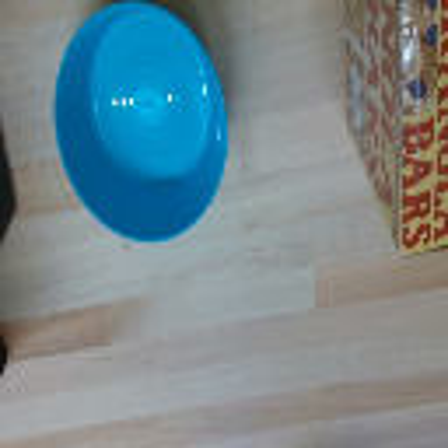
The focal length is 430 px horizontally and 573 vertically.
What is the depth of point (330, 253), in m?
0.381
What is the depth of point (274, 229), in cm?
37.2
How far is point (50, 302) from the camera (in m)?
0.400
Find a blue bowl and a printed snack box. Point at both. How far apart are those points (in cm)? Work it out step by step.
Blue bowl: pixel (141, 120), depth ≈ 33.6 cm
Printed snack box: pixel (397, 50), depth ≈ 22.5 cm
Offset in the image plane ≈ 15.3 cm
Depth offset = 33.6 − 22.5 = 11.1 cm
Distance = √(offset in the image plane² + depth offset²) = √(15.3² + 11.1²) = 18.9 cm
